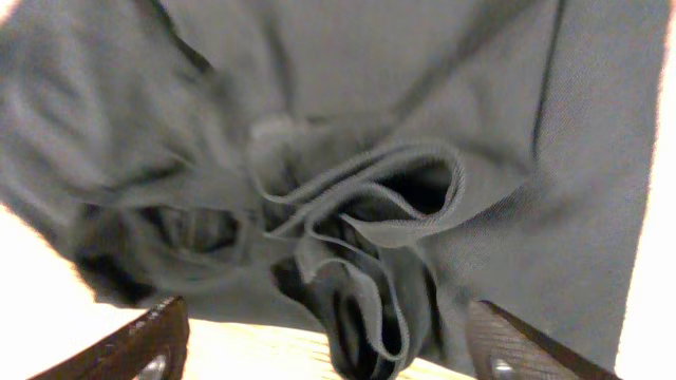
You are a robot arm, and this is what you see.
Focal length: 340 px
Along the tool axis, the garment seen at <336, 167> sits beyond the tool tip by 4 inches.
